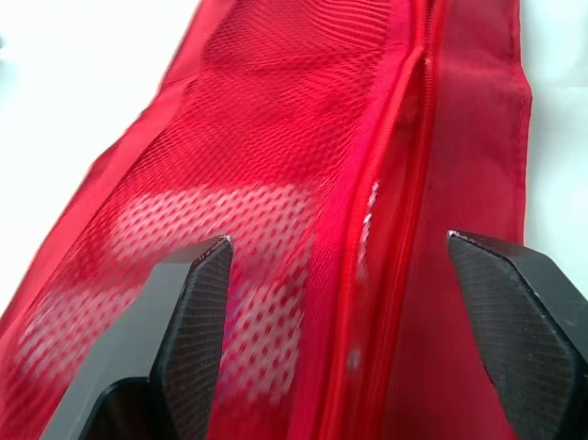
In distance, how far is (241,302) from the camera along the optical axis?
0.117 m

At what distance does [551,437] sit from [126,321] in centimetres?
6.8

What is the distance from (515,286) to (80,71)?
0.294 meters

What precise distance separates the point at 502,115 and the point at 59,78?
0.275m

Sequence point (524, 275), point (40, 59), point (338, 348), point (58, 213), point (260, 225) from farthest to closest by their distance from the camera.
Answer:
point (40, 59) → point (58, 213) → point (260, 225) → point (338, 348) → point (524, 275)

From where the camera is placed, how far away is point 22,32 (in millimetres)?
348

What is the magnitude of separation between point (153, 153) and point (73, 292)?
0.217ft

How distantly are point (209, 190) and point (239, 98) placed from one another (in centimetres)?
5.4

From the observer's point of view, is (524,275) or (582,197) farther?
(582,197)

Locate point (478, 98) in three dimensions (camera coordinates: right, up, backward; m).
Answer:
(0.066, 0.044, -0.148)

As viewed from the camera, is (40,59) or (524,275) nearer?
(524,275)

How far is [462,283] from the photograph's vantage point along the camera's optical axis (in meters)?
0.101

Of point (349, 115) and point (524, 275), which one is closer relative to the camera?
point (524, 275)

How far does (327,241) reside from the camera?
0.388ft

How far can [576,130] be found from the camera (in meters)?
0.140

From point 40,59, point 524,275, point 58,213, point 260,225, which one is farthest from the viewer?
point 40,59

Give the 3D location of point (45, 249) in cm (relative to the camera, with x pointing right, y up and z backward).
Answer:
(-10.0, -1.2, -17.1)

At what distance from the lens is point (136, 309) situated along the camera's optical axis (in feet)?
0.226

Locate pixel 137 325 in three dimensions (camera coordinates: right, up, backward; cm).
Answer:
(-2.4, -1.6, -6.6)

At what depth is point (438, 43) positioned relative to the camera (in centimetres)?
15.6

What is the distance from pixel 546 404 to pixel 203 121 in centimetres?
15.7

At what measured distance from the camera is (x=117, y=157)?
0.189 m

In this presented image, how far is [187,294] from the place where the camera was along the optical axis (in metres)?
0.072
